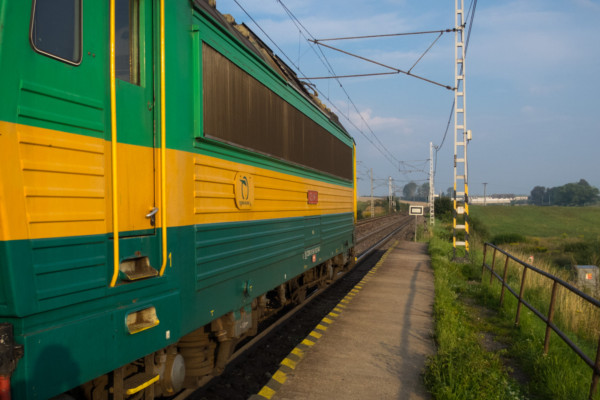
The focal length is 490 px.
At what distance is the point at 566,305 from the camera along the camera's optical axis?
30.2ft

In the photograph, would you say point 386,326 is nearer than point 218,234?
No

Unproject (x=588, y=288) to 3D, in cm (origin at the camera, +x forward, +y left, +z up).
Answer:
(1189, -683, -209)

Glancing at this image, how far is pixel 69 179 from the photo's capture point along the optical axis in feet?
8.78

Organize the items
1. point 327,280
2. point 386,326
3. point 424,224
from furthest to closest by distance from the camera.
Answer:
point 424,224
point 327,280
point 386,326

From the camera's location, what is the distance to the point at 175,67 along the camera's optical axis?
3.73 m

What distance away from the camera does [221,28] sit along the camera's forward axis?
15.5 feet

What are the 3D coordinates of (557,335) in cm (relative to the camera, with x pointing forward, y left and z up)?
(678, -349, -184)

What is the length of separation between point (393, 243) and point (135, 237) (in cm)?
2328

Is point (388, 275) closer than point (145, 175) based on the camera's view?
No

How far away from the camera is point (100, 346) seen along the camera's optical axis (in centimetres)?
293

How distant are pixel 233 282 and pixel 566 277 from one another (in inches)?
511

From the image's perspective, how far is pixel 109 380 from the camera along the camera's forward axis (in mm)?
3290

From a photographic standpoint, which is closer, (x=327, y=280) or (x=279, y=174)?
(x=279, y=174)

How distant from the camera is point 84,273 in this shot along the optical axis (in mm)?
2799

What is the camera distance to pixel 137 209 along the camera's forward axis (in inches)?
127

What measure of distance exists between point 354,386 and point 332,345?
4.73ft

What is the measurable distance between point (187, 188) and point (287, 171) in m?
3.24

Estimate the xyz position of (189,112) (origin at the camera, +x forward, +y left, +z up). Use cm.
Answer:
(394, 88, 70)

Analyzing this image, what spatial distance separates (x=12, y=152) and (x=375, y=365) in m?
4.93

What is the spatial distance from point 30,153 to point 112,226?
70 centimetres

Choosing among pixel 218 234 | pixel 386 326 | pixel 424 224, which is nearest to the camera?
pixel 218 234

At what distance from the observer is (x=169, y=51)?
12.0 feet
